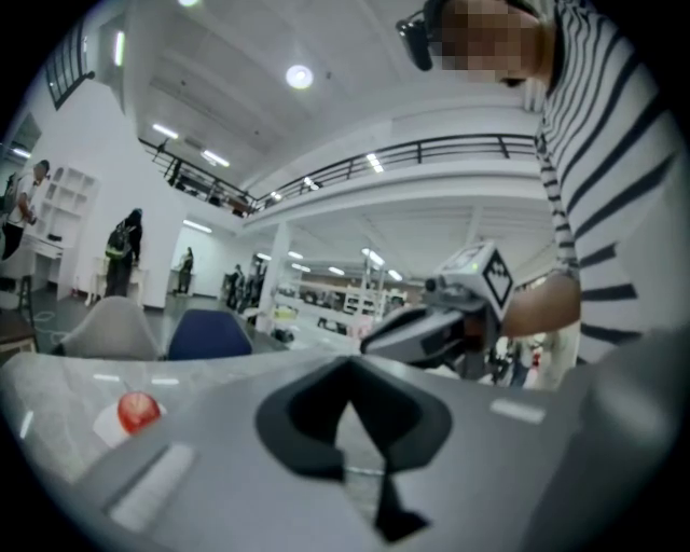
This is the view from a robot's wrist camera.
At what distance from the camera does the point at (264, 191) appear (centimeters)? About 635.5 centimeters.
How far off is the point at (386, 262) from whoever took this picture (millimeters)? About 5106 millimeters.
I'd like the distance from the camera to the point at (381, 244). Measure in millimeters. About 3704 millimeters.
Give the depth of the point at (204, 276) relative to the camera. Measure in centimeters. About 431.6 centimeters.
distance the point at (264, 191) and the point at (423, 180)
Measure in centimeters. About 702.8 centimeters.
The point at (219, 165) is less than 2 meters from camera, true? No.
